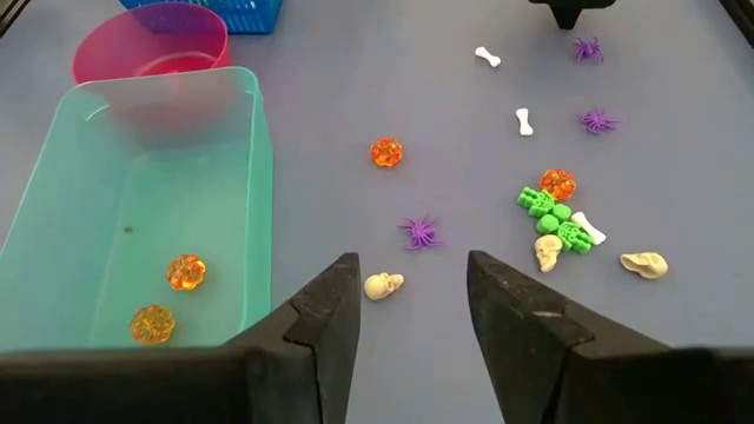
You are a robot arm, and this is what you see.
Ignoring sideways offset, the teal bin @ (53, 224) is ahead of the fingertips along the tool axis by 109 mm.
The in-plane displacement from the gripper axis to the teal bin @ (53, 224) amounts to 199 mm left and 30 mm down.
